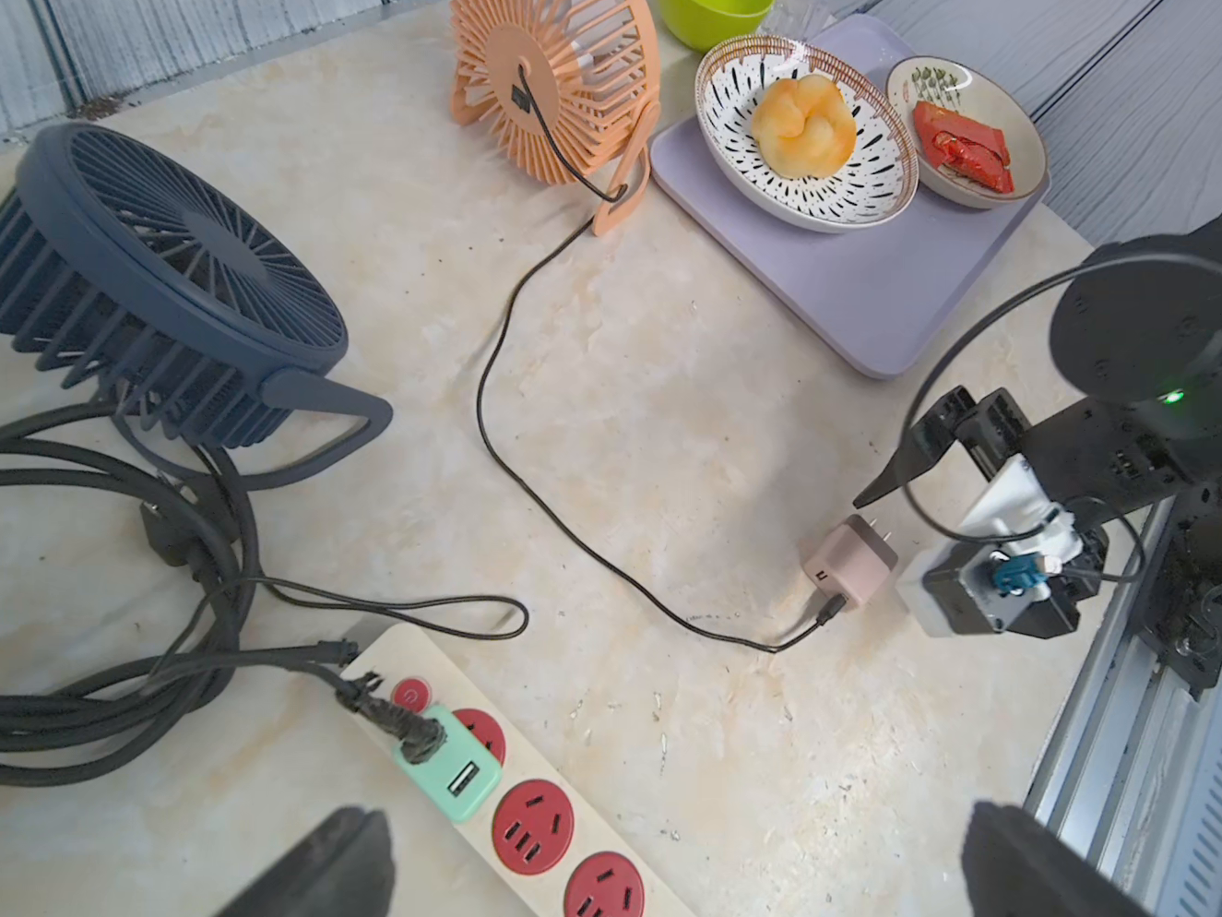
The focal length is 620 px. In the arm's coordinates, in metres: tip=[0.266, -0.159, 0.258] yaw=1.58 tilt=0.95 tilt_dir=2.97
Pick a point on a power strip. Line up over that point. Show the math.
Power strip: pixel (569, 863)
Going straight down, the gripper lands at: (540, 805)
Gap right in the image ~ 0.015 m
Gap up in the image ~ -0.022 m
Image right, in the arm's axes = (cos(yaw), sin(yaw)) = (cos(1.58), sin(1.58)) = (-0.009, 1.000)
Image up, in the arm's axes = (-sin(yaw), cos(yaw)) = (-1.000, -0.009)
Move = gap right * image right + gap up * image up = 0.015 * (-0.009, 1.000) + (-0.022) * (-1.000, -0.009) = (0.022, 0.015) m
Target = tip + move = (0.266, -0.159) + (0.022, 0.015) = (0.288, -0.144) m
Length of the move = sqrt(0.022**2 + 0.015**2) = 0.027 m
Lined up before the move (within 0.02 m)? 0.027 >= 0.02, so no
